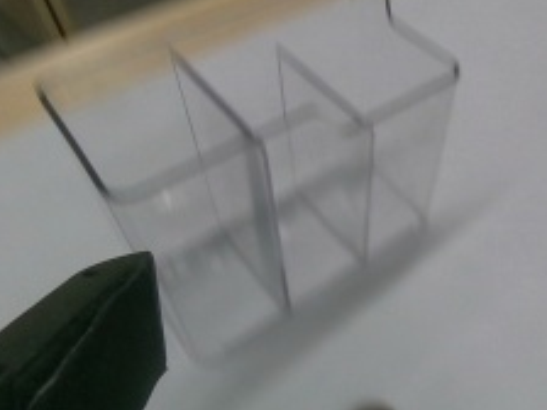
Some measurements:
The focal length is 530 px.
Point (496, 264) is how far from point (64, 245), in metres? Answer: 0.199
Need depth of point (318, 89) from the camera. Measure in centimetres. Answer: 19.2
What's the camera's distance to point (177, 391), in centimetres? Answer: 20.8
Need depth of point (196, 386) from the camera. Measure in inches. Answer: 8.2
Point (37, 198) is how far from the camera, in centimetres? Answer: 28.1
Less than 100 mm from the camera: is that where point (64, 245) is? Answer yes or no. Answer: no
